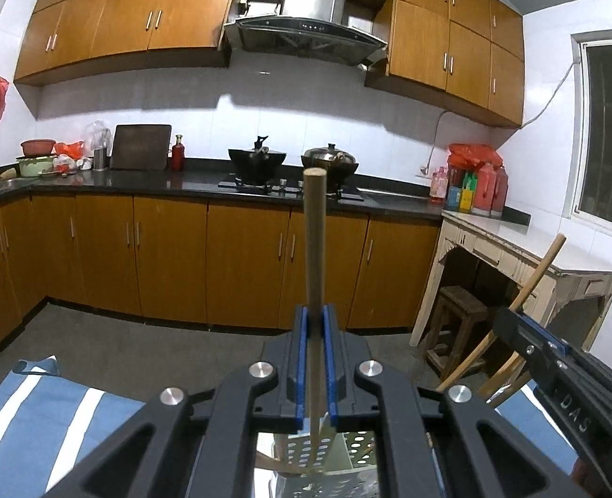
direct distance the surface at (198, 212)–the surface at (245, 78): 96 cm.
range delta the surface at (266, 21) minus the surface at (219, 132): -57 cm.
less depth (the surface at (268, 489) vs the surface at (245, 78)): The surface at (268, 489).
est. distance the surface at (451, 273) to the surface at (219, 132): 162 cm.
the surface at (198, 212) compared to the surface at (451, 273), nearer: The surface at (198, 212).
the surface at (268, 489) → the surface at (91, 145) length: 206 cm.
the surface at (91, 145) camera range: 144 cm.
